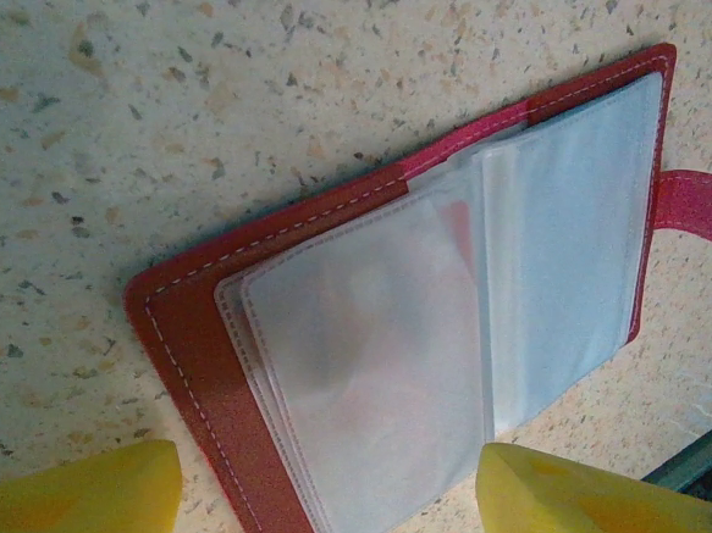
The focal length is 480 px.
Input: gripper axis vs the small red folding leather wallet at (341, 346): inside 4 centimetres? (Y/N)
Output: Y
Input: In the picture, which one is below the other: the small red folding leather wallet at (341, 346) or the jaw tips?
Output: the jaw tips
